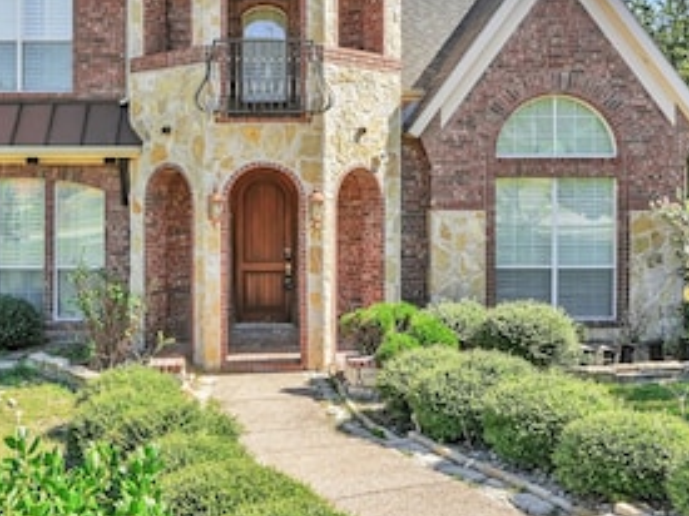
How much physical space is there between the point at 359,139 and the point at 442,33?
4668 mm

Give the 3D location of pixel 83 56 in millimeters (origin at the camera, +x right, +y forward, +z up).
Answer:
(-4881, 14629, 3771)

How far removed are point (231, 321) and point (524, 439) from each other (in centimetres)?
808

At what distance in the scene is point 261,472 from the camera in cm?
609

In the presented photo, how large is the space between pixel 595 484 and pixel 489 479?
117cm

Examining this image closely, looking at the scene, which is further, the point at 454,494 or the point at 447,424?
the point at 447,424

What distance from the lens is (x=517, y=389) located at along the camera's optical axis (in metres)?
9.47

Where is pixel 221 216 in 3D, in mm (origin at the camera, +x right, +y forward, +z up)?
(-2038, 13305, 690)

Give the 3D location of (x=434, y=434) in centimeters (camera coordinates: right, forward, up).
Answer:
(104, 1021, -209)

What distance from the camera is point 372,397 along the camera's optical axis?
1209 centimetres

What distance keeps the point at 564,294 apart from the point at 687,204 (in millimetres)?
2587

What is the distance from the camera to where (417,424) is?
34.5ft

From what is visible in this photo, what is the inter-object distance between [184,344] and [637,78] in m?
9.45

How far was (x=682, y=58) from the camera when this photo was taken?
2423cm

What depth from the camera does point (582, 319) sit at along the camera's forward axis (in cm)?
1542

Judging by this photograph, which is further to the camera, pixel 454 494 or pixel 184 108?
pixel 184 108

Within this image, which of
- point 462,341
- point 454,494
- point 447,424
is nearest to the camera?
point 454,494

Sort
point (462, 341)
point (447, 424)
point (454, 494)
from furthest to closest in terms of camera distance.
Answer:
point (462, 341)
point (447, 424)
point (454, 494)

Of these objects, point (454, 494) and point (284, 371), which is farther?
point (284, 371)

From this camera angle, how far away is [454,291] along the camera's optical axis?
586 inches

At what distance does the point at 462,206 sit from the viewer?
14817 millimetres

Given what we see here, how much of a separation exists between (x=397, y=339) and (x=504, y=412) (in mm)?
2976

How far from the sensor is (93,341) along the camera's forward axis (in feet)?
42.4
